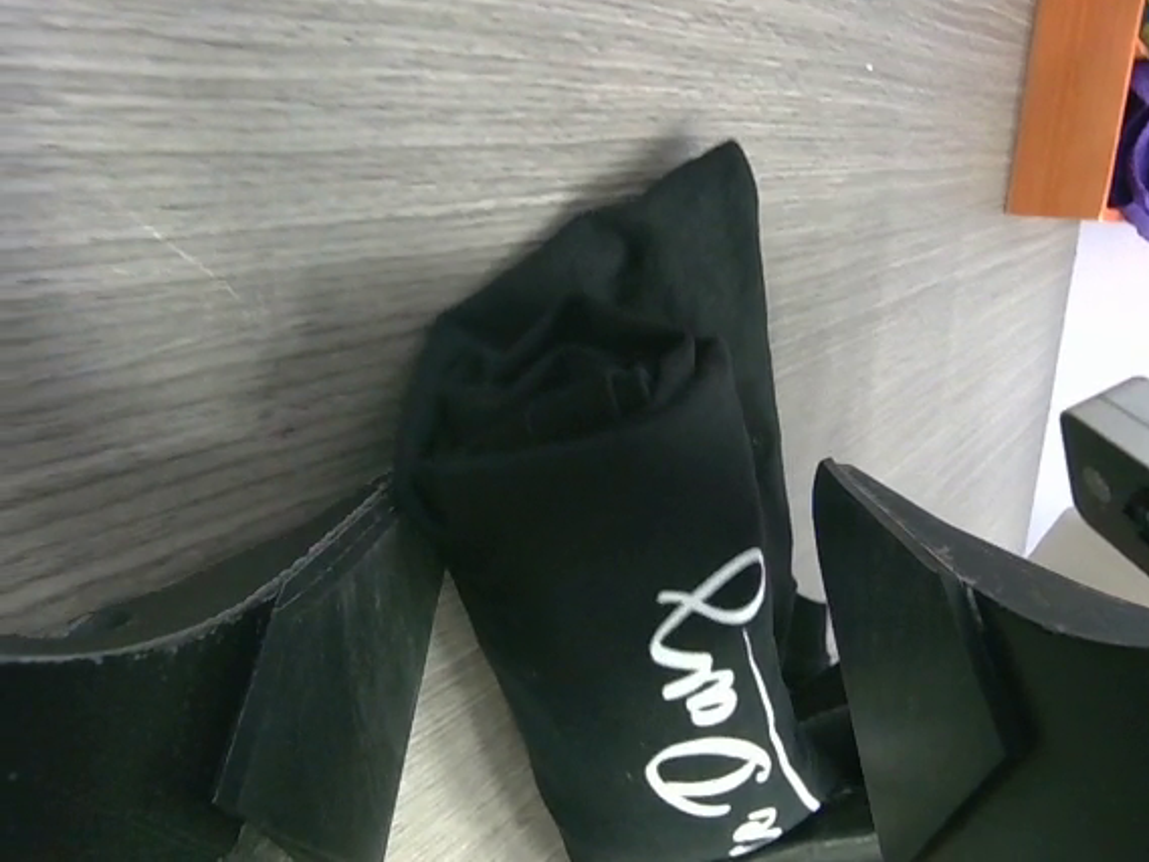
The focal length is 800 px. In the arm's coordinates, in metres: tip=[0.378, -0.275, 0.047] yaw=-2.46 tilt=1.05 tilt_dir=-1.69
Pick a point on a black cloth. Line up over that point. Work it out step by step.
Black cloth: pixel (590, 459)
Going straight down, the gripper lands at: (630, 478)
Error right in the image ≈ -0.022 m
Error up in the image ≈ 0.013 m
Image right, in the arm's axes = (cos(yaw), sin(yaw)) = (cos(-2.46), sin(-2.46)) = (-0.777, -0.630)
Image up, in the arm's axes = (-sin(yaw), cos(yaw)) = (0.630, -0.777)
Move = error right × image right + error up × image up = -0.022 × (-0.777, -0.630) + 0.013 × (0.630, -0.777) = (0.025, 0.004) m
Goal = tip + move = (0.378, -0.275) + (0.025, 0.004) = (0.403, -0.271) m
Distance to move = √(0.025² + 0.004²) = 0.025 m
Lined up before moving (within 0.02 m)? 0.025 ≥ 0.02, so no
